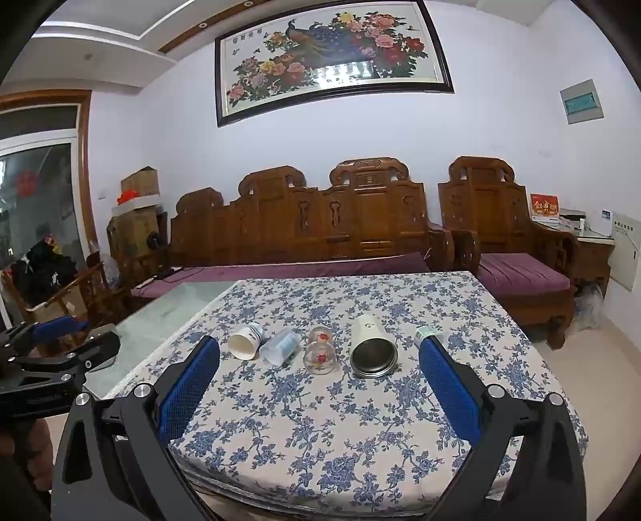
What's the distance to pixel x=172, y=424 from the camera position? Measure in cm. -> I'd estimate 6.2 centimetres.
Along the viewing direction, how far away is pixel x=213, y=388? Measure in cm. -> Close to 44.0 centimetres.
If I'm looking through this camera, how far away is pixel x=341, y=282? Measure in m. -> Somewhere near 0.925 metres.
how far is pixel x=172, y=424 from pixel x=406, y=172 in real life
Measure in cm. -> The distance is about 167.2 centimetres.
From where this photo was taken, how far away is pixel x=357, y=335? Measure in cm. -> Around 46.2 centimetres.
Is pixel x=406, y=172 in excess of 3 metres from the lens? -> no
